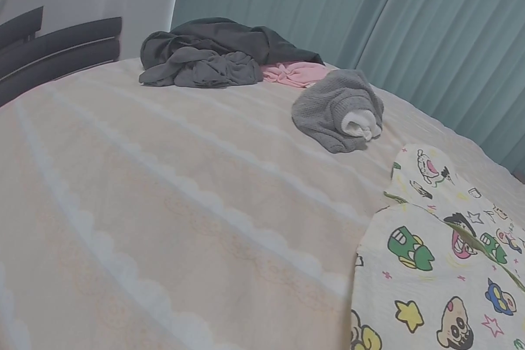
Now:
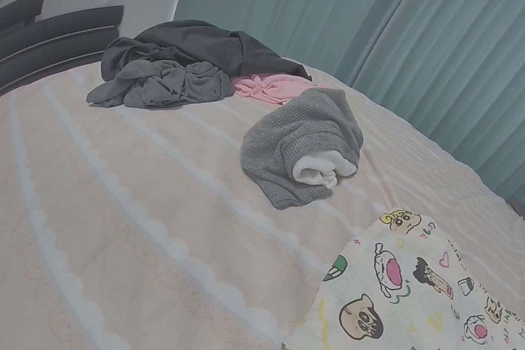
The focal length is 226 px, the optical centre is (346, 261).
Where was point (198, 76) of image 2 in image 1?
[235, 63]
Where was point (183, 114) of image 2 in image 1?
[231, 91]
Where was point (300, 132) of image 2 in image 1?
[345, 95]
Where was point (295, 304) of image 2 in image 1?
[364, 204]
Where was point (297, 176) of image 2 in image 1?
[345, 128]
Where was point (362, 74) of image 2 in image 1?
[362, 62]
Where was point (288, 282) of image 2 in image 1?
[355, 192]
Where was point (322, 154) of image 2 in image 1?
[361, 112]
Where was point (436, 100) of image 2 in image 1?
[435, 81]
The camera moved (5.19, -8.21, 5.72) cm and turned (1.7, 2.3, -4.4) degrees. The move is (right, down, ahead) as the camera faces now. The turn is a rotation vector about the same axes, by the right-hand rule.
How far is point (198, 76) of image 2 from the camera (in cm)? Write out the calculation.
Match in image 1: (235, 63)
Lens distortion: too large to triangulate
Estimated depth ≈ 27.4 cm
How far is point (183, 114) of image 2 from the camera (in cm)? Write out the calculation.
Match in image 1: (231, 91)
Lens distortion: too large to triangulate
Estimated depth ≈ 24.9 cm
